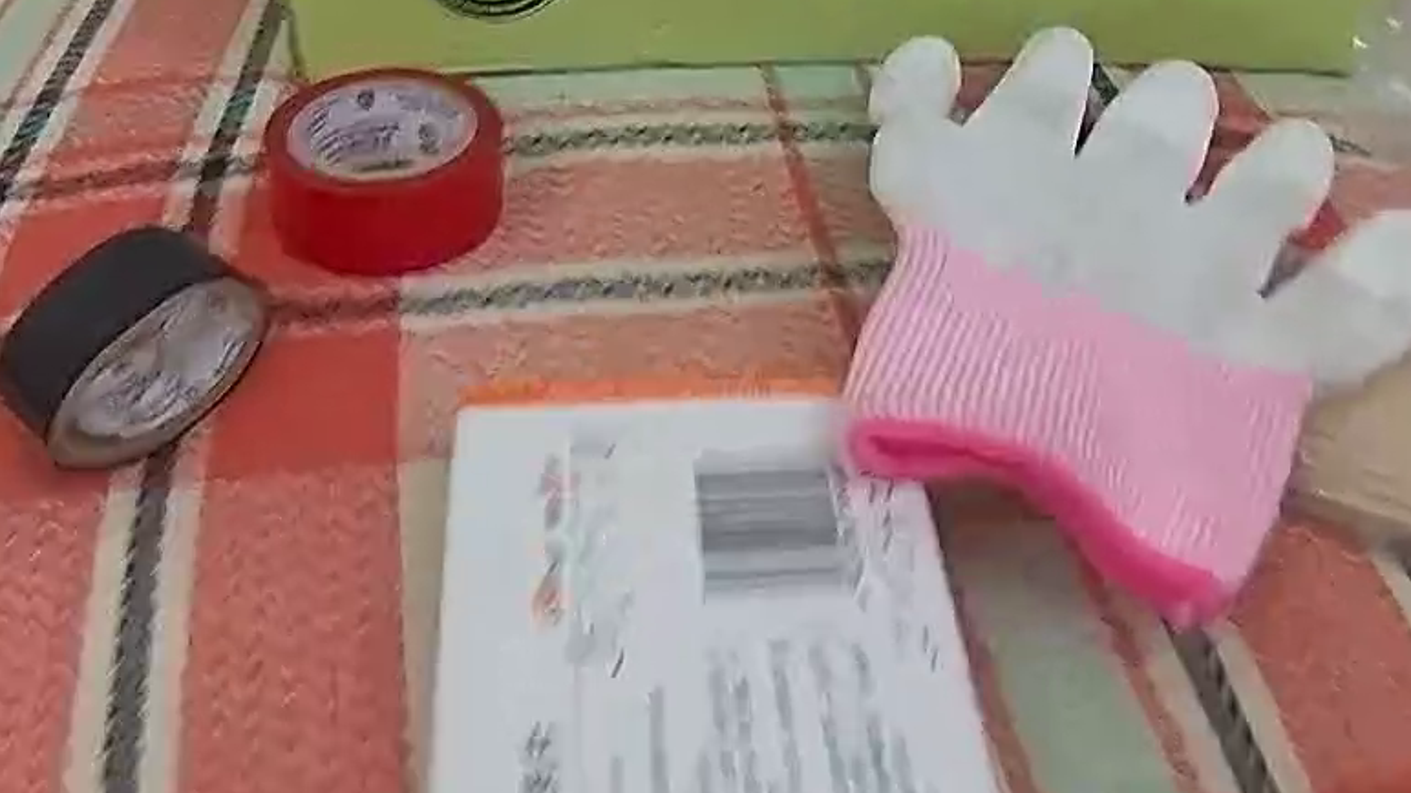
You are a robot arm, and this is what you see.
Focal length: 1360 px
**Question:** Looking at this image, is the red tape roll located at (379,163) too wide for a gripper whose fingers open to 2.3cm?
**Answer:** Yes

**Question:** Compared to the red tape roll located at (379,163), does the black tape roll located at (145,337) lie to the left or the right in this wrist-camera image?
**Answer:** Left

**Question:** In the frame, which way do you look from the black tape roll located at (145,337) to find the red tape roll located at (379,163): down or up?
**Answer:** Up

